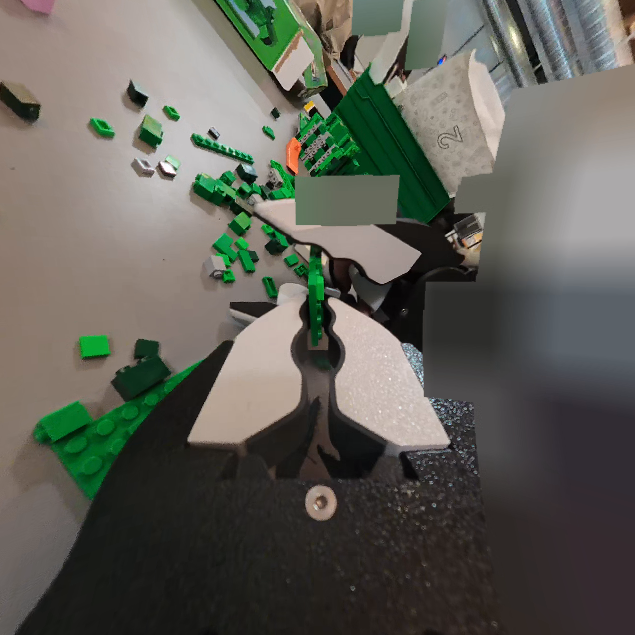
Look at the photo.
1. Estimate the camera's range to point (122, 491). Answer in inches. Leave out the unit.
2.1
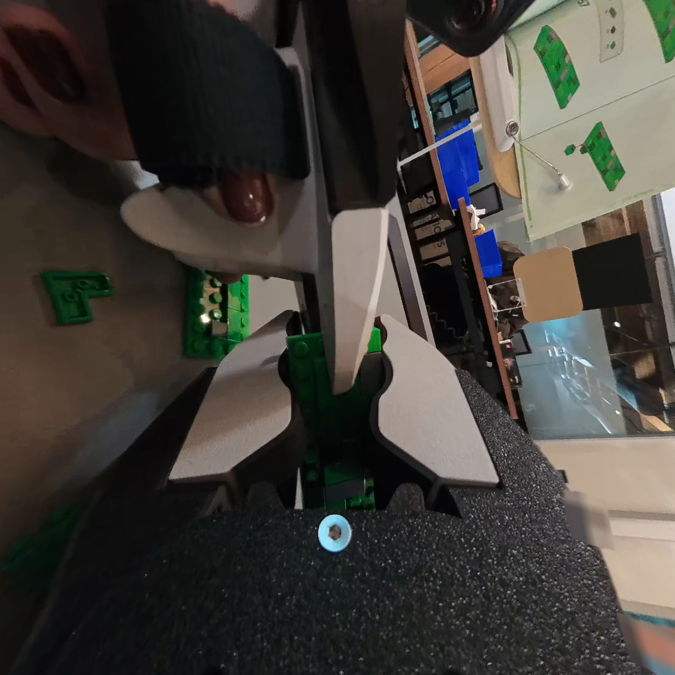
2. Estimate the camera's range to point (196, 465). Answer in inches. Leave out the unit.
2.5
